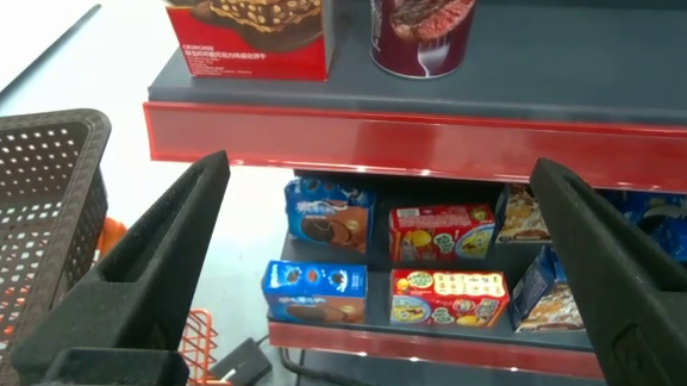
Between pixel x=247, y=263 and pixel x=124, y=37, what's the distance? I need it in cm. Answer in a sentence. My estimate is 152.2 centimeters.
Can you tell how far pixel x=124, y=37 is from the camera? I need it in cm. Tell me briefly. Looks like 198.1 centimeters.
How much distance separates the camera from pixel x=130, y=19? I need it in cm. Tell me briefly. About 209.0 centimeters from the camera.
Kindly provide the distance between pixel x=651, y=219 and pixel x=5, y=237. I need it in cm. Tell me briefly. About 73.7 centimeters apart.
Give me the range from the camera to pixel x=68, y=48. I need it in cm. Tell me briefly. Around 193.8 centimeters.
